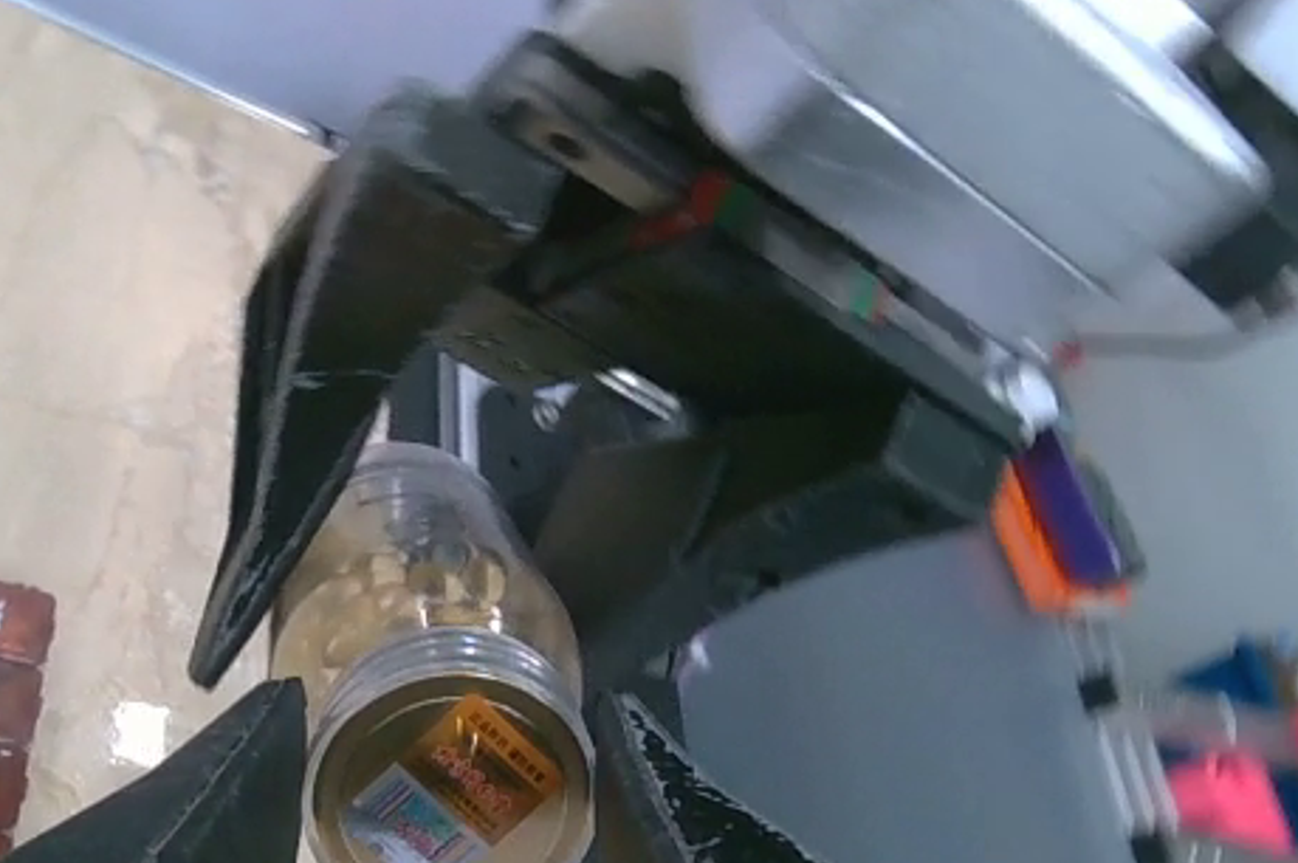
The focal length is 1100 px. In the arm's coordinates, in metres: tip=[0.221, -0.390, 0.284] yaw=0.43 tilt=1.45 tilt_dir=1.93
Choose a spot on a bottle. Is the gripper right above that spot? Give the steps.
Bottle: at (447, 805)
Going straight down, the gripper lands at: (445, 712)
Gap right in the picture ~ 0.002 m
Gap up in the picture ~ -0.012 m
Picture right, in the arm's axes = (cos(yaw), sin(yaw)) = (cos(0.43), sin(0.43)) = (0.909, 0.417)
Picture up, in the arm's axes = (-sin(yaw), cos(yaw)) = (-0.417, 0.909)
Move = gap right * picture right + gap up * picture up = 0.002 * (0.909, 0.417) + (-0.012) * (-0.417, 0.909) = (0.007, -0.010) m
Target = tip + move = (0.221, -0.390) + (0.007, -0.010) = (0.228, -0.400) m
Distance to move = sqrt(0.007**2 + (-0.010)**2) = 0.012 m
Lined up (within 0.02 m)? 0.012 < 0.02, so yes
